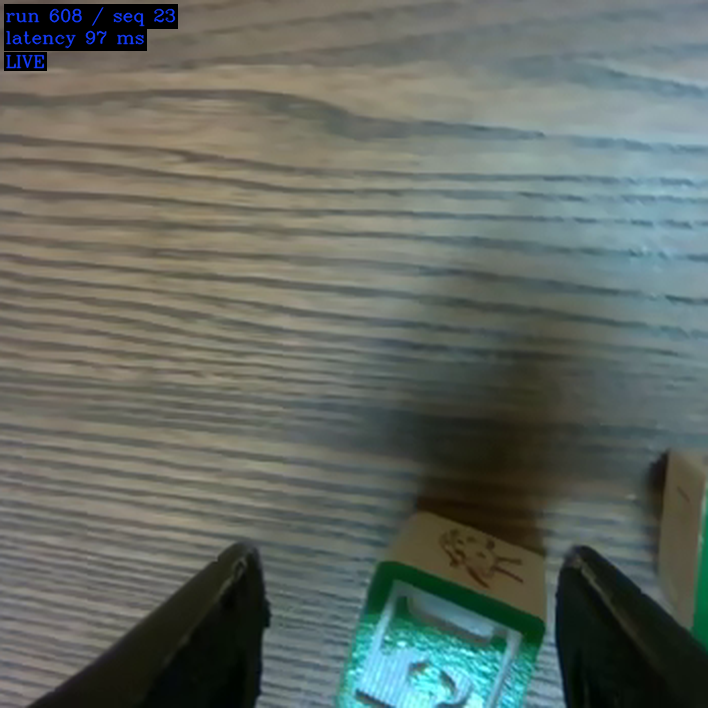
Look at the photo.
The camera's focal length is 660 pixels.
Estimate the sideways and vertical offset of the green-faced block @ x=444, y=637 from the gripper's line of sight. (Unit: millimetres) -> 6 mm to the right; 14 mm down.
